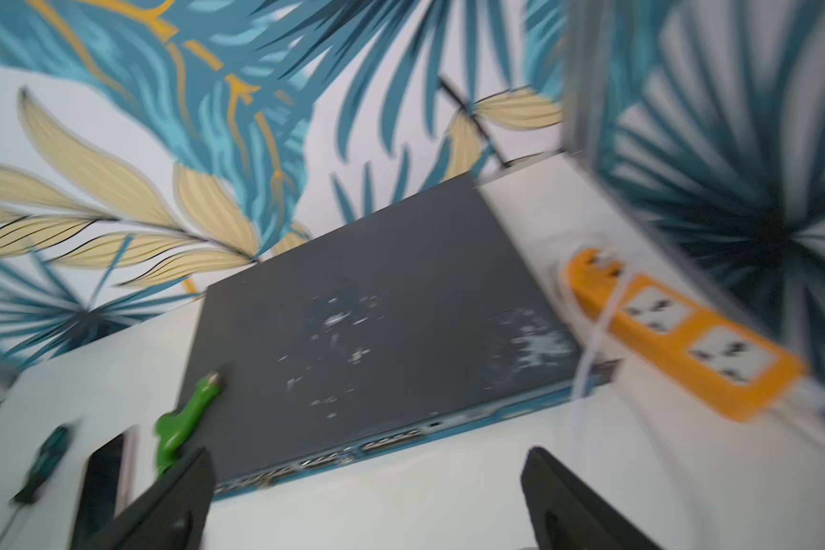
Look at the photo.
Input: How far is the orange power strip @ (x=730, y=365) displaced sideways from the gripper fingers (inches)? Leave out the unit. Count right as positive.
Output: 10.3
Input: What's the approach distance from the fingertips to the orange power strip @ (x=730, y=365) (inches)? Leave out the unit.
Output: 4.8
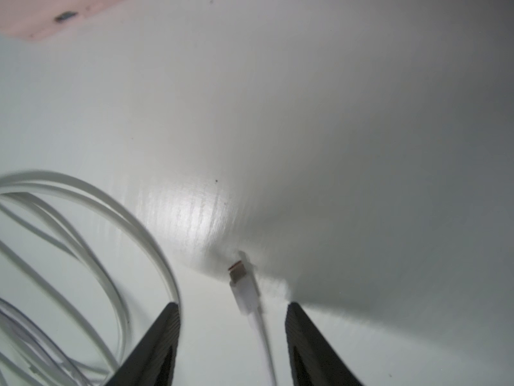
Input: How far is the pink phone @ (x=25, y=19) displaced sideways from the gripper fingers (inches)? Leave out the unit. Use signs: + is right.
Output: -3.3
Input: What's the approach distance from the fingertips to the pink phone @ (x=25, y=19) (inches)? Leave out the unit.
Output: 1.7
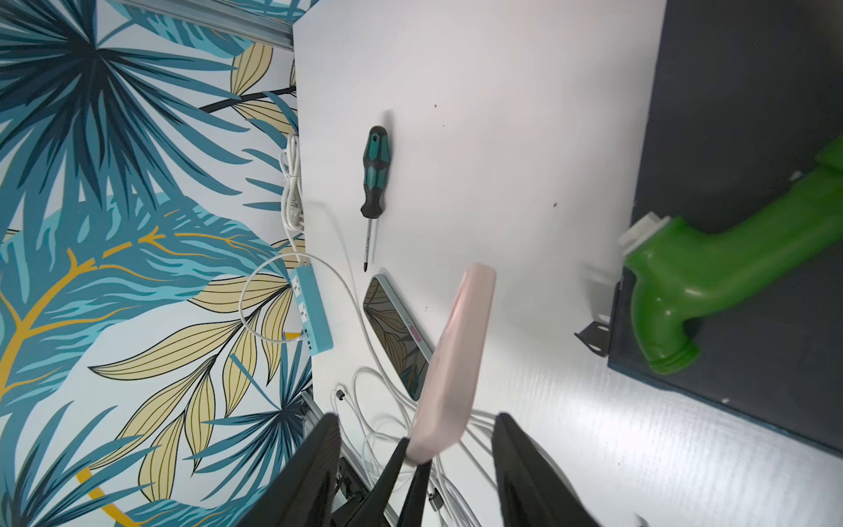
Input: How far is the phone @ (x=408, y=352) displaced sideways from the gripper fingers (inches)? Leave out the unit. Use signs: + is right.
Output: -0.4
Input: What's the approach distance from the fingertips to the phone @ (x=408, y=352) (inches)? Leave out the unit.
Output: 8.4
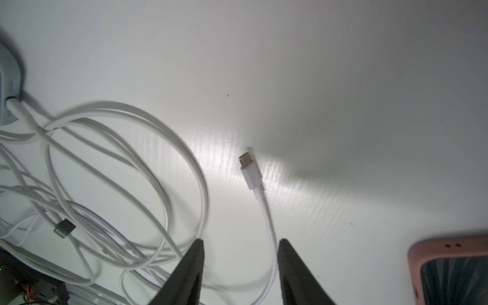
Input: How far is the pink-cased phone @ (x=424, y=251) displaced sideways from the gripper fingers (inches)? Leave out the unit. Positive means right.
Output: 4.6
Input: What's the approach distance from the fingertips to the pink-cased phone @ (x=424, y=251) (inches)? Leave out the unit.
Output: 0.3
